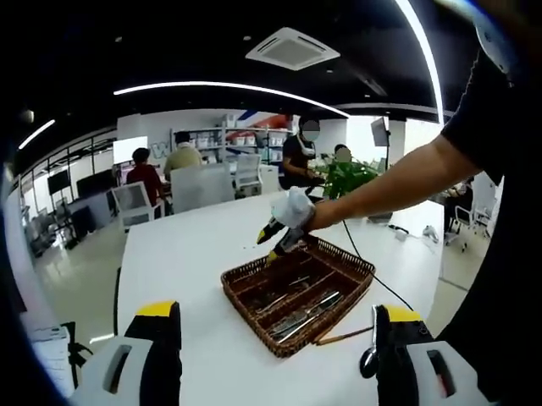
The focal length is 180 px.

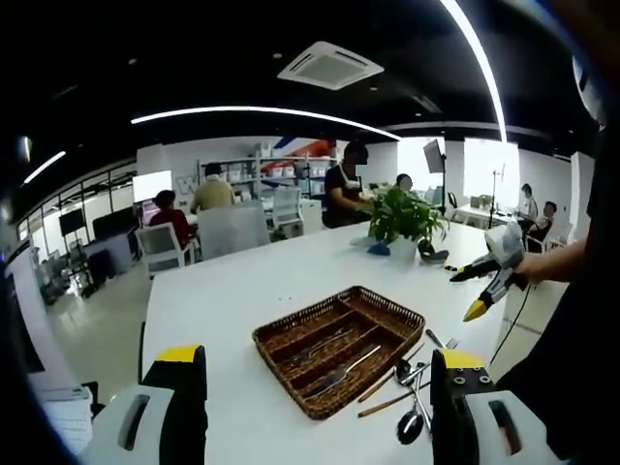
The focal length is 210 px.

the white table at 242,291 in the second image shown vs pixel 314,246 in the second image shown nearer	the white table at 242,291 in the second image shown
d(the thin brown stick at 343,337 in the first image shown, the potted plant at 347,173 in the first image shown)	0.714 m
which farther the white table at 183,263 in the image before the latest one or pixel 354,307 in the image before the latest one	the white table at 183,263 in the image before the latest one
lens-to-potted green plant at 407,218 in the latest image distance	0.783 m
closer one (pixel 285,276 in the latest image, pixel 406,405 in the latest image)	pixel 406,405 in the latest image
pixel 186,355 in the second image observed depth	0.078 m
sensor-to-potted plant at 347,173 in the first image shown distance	0.804 m
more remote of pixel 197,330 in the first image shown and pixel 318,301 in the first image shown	pixel 318,301 in the first image shown
